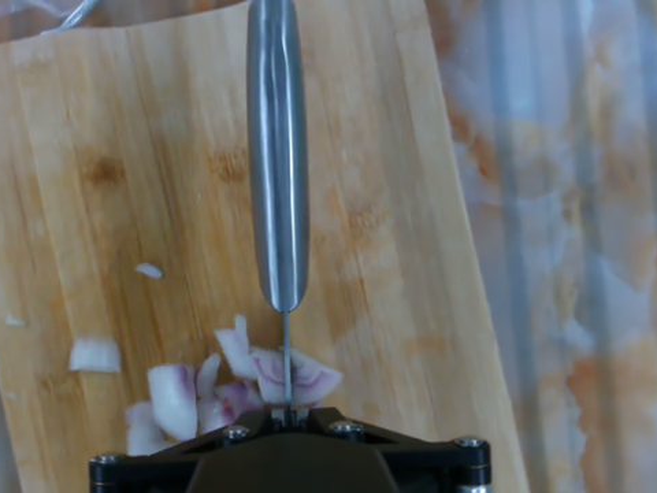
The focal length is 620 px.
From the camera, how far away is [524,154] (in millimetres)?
327

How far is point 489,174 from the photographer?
1.066ft

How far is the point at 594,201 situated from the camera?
33.0 centimetres

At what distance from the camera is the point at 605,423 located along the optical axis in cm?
32.8

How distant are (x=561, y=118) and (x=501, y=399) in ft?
0.481

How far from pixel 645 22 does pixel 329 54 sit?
0.552 feet

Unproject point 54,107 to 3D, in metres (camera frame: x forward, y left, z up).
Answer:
(0.290, 0.131, 0.066)

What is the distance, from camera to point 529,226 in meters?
0.326

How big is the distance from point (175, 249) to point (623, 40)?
253 mm

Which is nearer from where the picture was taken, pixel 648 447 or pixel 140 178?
pixel 140 178

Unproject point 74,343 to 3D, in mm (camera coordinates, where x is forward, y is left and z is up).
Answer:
(288, 120, -46)

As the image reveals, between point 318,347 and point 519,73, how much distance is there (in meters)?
0.174

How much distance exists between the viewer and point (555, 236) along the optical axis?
0.328 m

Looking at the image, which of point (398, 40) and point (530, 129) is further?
point (530, 129)

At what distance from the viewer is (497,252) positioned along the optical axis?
1.065ft

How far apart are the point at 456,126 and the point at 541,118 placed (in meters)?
0.044

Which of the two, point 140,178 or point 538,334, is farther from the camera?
point 538,334

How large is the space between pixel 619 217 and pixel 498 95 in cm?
8.9

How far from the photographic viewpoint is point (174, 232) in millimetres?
293

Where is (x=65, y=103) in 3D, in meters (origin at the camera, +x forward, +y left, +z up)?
(0.290, 0.126, 0.068)

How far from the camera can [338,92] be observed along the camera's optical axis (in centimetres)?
30.1
